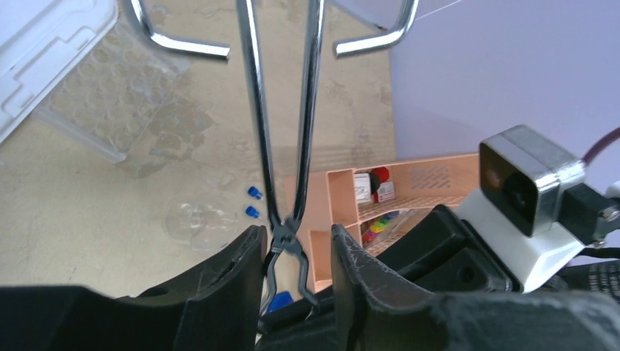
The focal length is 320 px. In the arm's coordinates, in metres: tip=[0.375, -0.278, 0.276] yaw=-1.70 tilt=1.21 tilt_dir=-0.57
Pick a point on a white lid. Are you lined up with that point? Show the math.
White lid: pixel (53, 29)
Going straight down, the gripper lands at: (116, 232)
Offset right in the picture: about -0.076 m
Offset up in the picture: about 0.179 m
Picture right, in the arm's axes = (cos(yaw), sin(yaw)) = (cos(-1.70), sin(-1.70)) = (-0.129, -0.992)
Picture up, in the arm's axes = (-sin(yaw), cos(yaw)) = (0.992, -0.129)
Move = offset right * picture right + offset up * picture up = -0.076 * (-0.129, -0.992) + 0.179 * (0.992, -0.129) = (0.187, 0.052) m
Target = tip + move = (0.375, -0.278) + (0.187, 0.052) = (0.562, -0.226) m
Distance to move = sqrt(0.187^2 + 0.052^2) = 0.194 m
Lined up (within 0.02 m)? 0.194 >= 0.02, so no
